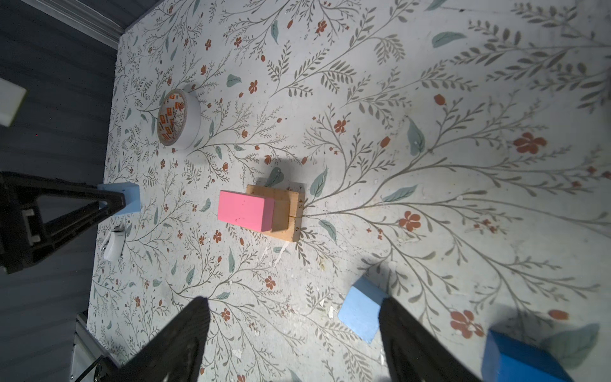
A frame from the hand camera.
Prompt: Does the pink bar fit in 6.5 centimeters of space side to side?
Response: Yes.

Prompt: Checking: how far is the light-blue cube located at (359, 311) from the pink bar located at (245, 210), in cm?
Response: 12.4 centimeters.

